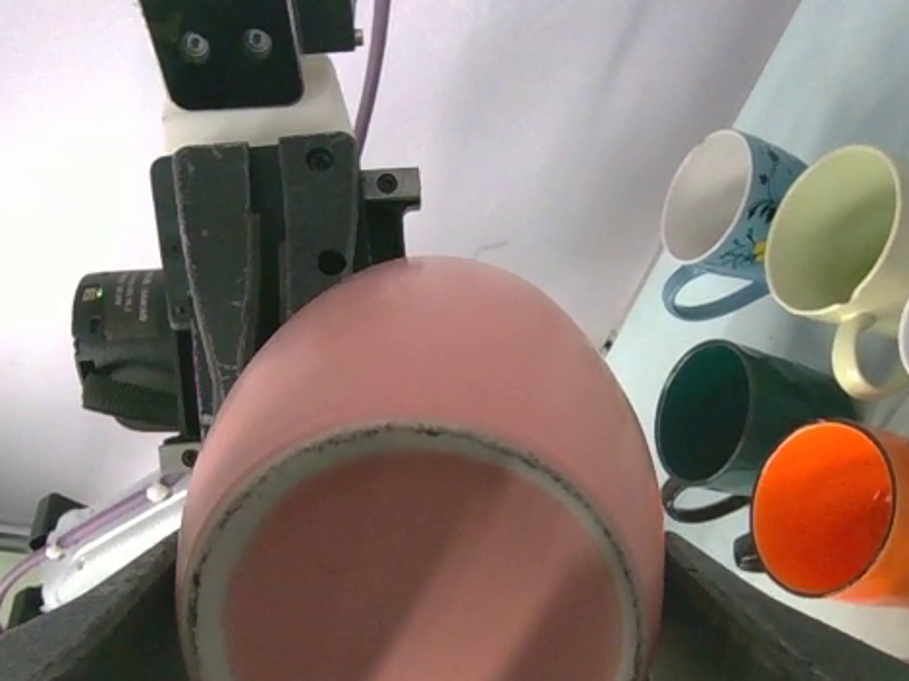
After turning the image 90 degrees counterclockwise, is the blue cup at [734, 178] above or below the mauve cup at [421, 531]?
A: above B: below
A
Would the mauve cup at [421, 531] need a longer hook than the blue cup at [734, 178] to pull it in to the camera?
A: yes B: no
B
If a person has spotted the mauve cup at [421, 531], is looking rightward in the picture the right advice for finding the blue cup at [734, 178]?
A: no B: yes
B
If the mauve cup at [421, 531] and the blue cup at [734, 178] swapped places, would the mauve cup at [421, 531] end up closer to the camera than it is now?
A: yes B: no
B
